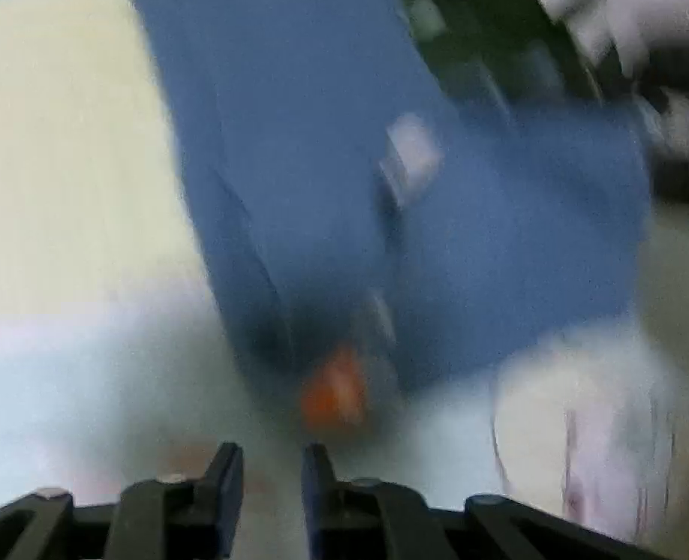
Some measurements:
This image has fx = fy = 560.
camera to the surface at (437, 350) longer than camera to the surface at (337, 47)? no
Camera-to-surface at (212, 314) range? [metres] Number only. 0.245
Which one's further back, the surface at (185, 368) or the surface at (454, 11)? surface at (454, 11)
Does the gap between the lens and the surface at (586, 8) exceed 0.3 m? yes
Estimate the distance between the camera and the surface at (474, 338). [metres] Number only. 0.257
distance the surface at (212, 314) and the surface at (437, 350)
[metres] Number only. 0.101
